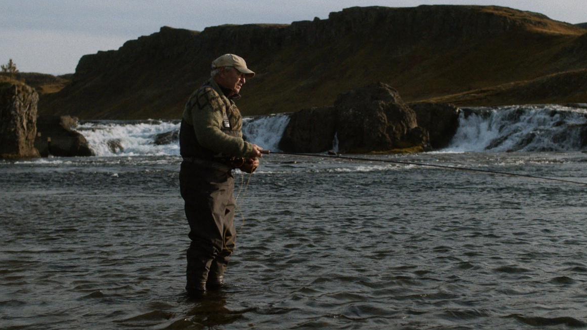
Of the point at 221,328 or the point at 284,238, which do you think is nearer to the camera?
the point at 221,328

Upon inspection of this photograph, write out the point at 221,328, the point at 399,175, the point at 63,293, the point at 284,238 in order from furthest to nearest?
the point at 399,175 → the point at 284,238 → the point at 63,293 → the point at 221,328

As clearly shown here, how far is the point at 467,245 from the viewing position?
7.77 meters

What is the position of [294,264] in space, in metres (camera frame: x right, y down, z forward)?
(0.01, 1.04, 6.83)

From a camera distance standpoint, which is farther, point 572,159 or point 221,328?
point 572,159

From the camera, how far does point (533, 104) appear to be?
168 ft

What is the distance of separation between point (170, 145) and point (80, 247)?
39.2 metres

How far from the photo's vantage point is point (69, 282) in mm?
6111

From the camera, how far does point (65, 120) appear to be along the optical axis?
4280cm

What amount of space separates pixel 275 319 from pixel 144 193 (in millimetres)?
11028

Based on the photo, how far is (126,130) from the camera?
162ft

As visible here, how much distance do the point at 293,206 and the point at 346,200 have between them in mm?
1496

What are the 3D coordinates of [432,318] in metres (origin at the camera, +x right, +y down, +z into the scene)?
(1.03, 1.14, 4.89)

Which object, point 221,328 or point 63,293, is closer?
point 221,328

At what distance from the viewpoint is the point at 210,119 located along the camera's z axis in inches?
213

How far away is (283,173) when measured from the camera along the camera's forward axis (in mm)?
22455

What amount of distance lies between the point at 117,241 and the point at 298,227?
2596 millimetres

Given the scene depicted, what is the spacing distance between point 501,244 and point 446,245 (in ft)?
2.21

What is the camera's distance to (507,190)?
49.3 ft

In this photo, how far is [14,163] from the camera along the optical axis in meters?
29.4

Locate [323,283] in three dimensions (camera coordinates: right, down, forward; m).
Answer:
(0.28, 1.08, 6.00)

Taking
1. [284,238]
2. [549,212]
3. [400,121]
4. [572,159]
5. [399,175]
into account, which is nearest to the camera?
[284,238]

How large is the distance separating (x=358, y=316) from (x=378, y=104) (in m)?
38.8
